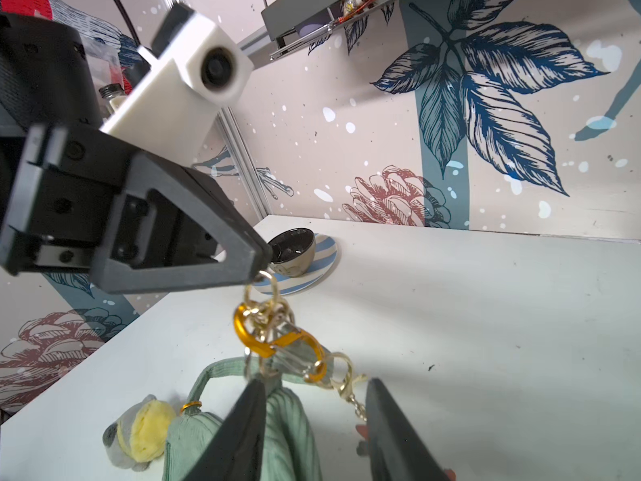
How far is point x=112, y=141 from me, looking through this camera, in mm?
about 121 mm
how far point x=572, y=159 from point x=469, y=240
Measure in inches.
about 7.1 in
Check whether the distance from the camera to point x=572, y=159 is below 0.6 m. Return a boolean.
true
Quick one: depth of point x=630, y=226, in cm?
about 41.3 cm
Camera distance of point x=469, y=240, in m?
about 0.495 m
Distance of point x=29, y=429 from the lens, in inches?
about 18.1 in
